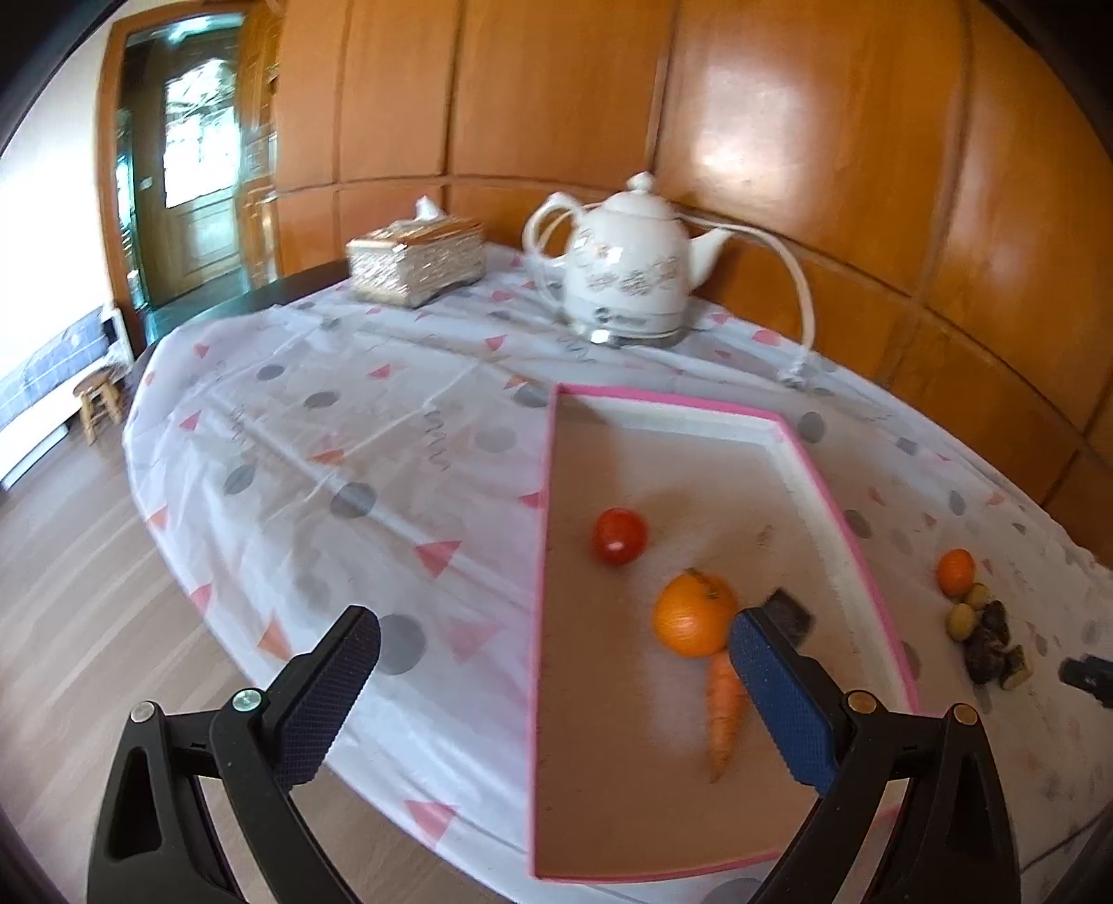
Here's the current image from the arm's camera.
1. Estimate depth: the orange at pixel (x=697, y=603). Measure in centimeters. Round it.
I'd say 17 cm.
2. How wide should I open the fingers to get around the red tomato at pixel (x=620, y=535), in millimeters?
Around 28 mm across.
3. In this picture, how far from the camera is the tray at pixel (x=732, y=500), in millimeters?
I'd estimate 272 mm.
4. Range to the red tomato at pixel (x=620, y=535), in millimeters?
I'd estimate 214 mm.
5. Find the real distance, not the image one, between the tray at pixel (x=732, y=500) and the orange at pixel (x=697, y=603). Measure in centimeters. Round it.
I'd say 12 cm.
